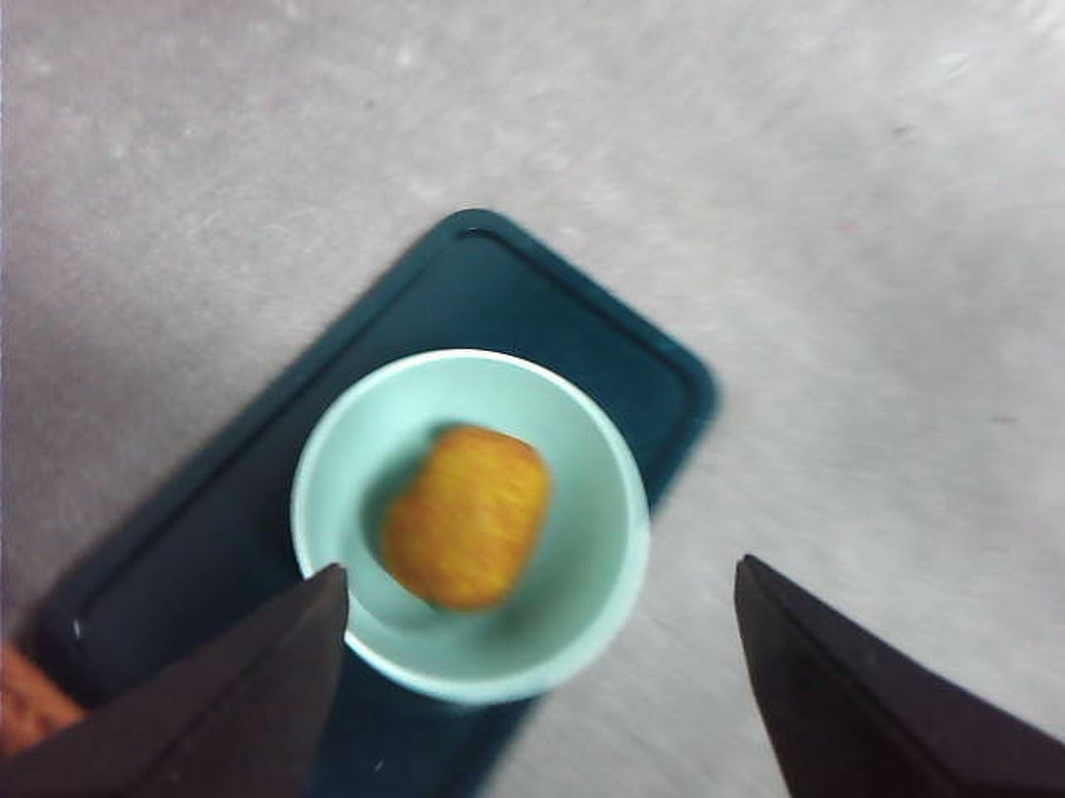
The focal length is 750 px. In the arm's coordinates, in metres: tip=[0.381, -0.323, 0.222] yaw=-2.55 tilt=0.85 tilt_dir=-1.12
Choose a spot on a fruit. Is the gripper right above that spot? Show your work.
Fruit: at (468, 517)
Going straight down, the gripper lands at: (484, 690)
Error right in the picture ≈ -0.008 m
Error up in the picture ≈ 0.058 m
Picture right, in the arm's axes = (cos(yaw), sin(yaw)) = (cos(-2.55), sin(-2.55)) = (-0.830, -0.558)
Picture up, in the arm's axes = (-sin(yaw), cos(yaw)) = (0.558, -0.830)
Move = error right × picture right + error up × picture up = -0.008 × (-0.830, -0.558) + 0.058 × (0.558, -0.830) = (0.039, -0.044) m
New position = tip + move = (0.381, -0.323) + (0.039, -0.044) = (0.420, -0.367) m
Length of the move = √(0.039² + (-0.044)²) = 0.059 m
Lined up (within 0.02 m)? 0.059 ≥ 0.02, so no
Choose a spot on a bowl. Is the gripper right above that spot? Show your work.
Bowl: at (608, 574)
Going straight down, the gripper lands at: (484, 690)
Error right in the picture ≈ 0.045 m
Error up in the picture ≈ 0.040 m
Picture right, in the arm's axes = (cos(yaw), sin(yaw)) = (cos(-2.55), sin(-2.55)) = (-0.830, -0.558)
Picture up, in the arm's axes = (-sin(yaw), cos(yaw)) = (0.558, -0.830)
Move = error right × picture right + error up × picture up = 0.045 × (-0.830, -0.558) + 0.040 × (0.558, -0.830) = (-0.015, -0.058) m
New position = tip + move = (0.381, -0.323) + (-0.015, -0.058) = (0.366, -0.381) m
Length of the move = √((-0.015)² + (-0.058)²) = 0.060 m
Lined up (within 0.02 m)? 0.060 ≥ 0.02, so no
